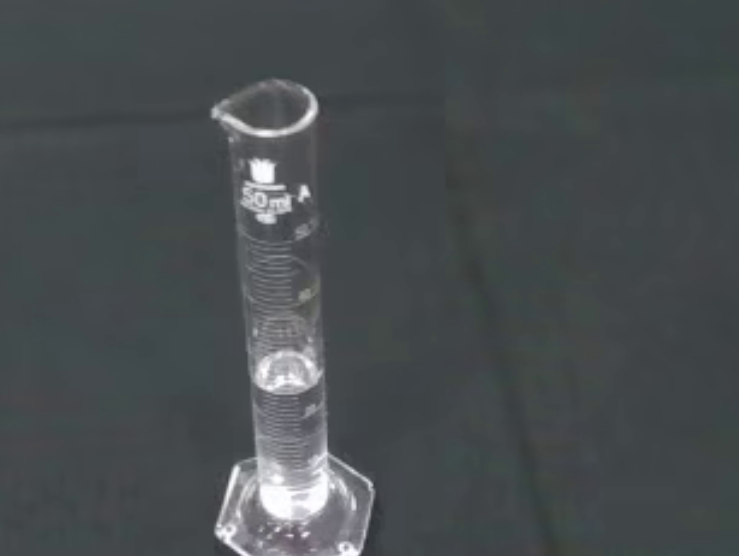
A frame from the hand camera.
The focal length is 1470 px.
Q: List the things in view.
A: A clear graduated cylinder holding some colorless liquid, and a dark, cloth-like surface.
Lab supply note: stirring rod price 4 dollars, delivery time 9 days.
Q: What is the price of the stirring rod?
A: 4 dollars
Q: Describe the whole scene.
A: A clear graduated cylinder with a spout and white markings stands upright on a dark surface. It is partly filled with a colorless liquid. The dark background is plain apart from a few faint creases or lines.
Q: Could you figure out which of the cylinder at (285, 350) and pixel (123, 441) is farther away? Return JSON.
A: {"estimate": "pixel (123, 441)"}
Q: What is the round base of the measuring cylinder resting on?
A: The base is actually hexagonal rather than round, and it rests on a dark surface.
